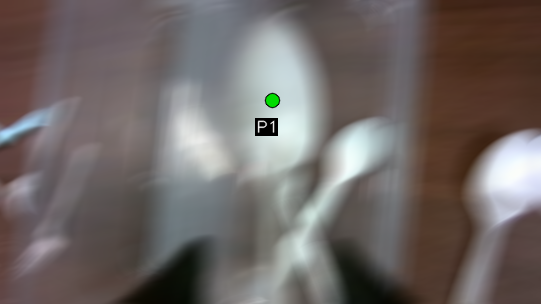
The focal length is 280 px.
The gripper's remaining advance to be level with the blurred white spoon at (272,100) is 18 cm.
